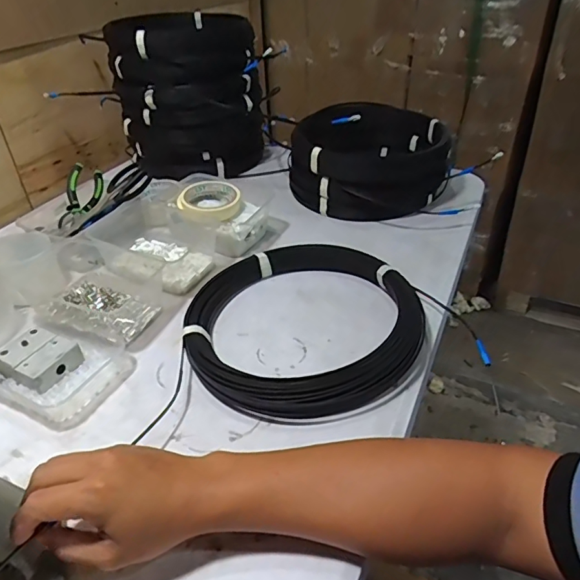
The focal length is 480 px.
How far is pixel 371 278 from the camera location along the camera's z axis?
66.4 cm

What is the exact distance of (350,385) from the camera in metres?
0.491

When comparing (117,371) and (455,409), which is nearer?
(117,371)

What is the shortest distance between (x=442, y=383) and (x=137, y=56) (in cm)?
118.0

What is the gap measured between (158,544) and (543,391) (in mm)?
1343

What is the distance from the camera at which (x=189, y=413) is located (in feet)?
1.668

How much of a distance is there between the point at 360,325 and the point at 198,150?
515mm

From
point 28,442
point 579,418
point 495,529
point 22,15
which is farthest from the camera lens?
point 579,418

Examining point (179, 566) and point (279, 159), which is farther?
point (279, 159)

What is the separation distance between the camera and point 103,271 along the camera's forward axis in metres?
0.712

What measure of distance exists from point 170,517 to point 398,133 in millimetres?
824

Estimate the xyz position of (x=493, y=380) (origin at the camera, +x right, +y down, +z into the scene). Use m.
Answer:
(0.620, 0.277, 1.450)

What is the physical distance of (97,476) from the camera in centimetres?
33.5

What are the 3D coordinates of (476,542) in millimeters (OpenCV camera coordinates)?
(137, 185, 347)

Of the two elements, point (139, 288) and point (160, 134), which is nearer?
point (139, 288)

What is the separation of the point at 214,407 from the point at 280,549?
0.555 feet

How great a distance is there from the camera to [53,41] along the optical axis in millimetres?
896

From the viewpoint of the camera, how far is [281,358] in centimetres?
56.3

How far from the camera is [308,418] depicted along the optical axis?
0.486 m

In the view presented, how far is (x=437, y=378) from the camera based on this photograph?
57.42 inches

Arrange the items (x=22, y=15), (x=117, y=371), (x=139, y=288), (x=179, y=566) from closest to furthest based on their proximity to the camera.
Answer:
(x=179, y=566) < (x=117, y=371) < (x=139, y=288) < (x=22, y=15)

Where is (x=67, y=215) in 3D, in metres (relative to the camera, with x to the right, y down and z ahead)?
(-0.355, -0.119, 0.759)

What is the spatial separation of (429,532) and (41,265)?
0.576m
